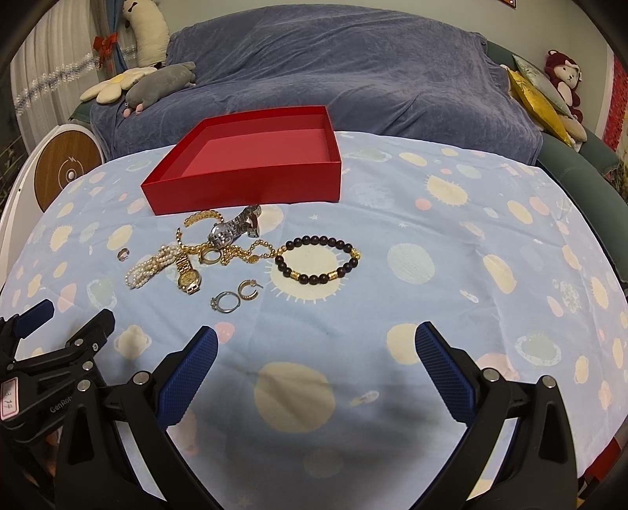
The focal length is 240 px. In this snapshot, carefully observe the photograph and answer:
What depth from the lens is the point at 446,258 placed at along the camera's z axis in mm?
210

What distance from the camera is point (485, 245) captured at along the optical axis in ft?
0.718

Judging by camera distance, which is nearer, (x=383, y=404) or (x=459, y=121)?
(x=383, y=404)

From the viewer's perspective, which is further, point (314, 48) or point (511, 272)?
point (314, 48)

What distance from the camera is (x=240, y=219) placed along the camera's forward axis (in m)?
0.242

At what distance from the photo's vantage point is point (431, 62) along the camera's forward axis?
0.850 m

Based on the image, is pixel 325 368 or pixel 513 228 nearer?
pixel 325 368

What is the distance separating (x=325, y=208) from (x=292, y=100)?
27.89 inches

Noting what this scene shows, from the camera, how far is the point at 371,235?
0.232 meters

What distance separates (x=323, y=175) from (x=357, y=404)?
8.22 inches

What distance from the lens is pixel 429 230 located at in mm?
236

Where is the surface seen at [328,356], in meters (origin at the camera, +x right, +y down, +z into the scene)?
(0.010, 0.070, 0.156)

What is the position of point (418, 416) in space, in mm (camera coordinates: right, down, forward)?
(68, 106, 122)

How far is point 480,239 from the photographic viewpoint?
0.225 meters

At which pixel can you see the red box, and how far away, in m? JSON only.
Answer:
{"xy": [251, 188], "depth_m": 0.249}

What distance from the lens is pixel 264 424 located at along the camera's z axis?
0.124 meters

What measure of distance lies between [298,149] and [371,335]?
0.305 metres

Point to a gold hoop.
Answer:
(248, 291)

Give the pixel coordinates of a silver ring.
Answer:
[226,303]

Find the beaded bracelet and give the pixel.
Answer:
[318, 255]

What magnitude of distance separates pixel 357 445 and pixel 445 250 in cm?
19.2
